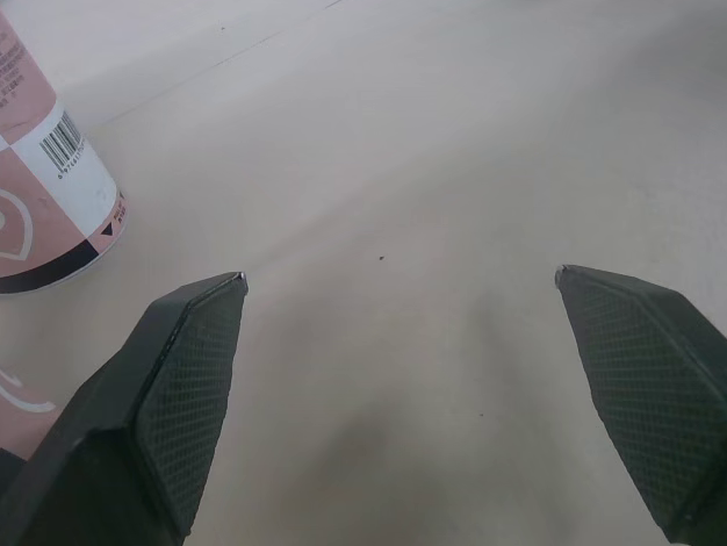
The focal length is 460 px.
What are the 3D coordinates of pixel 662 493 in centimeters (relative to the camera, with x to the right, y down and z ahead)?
(4.5, 3.3, 6.8)

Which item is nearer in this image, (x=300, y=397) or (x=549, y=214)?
(x=300, y=397)

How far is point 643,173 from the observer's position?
17.3 centimetres

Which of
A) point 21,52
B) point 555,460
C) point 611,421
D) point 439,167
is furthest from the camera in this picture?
point 439,167

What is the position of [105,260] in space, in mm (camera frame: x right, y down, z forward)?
(-104, -5, 181)

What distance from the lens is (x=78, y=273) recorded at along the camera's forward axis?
0.176 m

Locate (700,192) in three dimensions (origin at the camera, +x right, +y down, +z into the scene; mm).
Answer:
(122, -29, 162)

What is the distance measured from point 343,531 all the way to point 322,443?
0.022 metres

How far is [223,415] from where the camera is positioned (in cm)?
8.4

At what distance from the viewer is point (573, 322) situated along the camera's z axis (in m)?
0.098

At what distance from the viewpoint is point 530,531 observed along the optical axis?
0.099 meters

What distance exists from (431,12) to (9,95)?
0.265m

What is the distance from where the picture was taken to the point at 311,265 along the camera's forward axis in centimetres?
16.3

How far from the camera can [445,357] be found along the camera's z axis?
13.2 cm

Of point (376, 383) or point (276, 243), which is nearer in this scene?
point (376, 383)

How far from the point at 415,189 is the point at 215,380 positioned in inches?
5.02

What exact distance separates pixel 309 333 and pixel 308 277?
0.025 metres

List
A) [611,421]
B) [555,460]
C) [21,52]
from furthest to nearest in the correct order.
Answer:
[21,52] > [555,460] > [611,421]

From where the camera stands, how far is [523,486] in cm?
10.5

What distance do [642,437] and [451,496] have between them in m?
0.049

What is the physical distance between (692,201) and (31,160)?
8.98 inches

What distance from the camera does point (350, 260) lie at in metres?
0.163

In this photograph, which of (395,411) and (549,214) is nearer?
(395,411)
